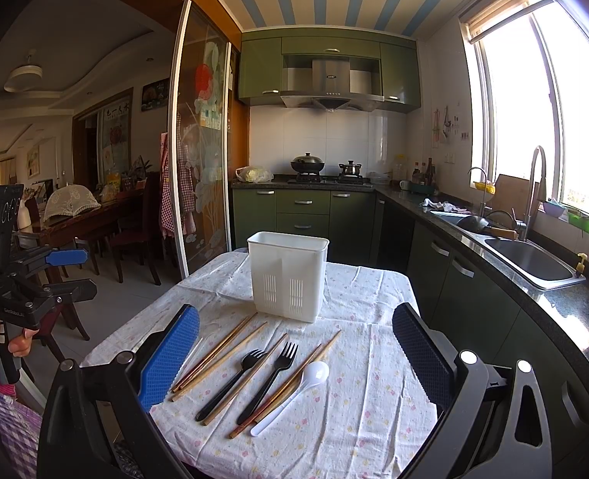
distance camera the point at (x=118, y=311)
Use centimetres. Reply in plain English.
The distance between the lens and the point at (x=118, y=311) is 140.1cm.

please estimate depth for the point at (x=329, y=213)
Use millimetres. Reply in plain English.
The point at (x=329, y=213) has a depth from the camera of 2022mm.

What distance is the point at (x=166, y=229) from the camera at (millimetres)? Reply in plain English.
From the lens, the point at (x=166, y=229) is about 1556mm away.

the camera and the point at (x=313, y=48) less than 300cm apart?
Yes

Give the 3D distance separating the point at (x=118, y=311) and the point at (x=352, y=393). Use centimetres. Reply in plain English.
Measured point to point, the point at (x=118, y=311) and the point at (x=352, y=393) are 185.0cm apart.

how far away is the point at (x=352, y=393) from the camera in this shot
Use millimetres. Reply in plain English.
Looking through the camera, the point at (x=352, y=393) is about 283mm away.

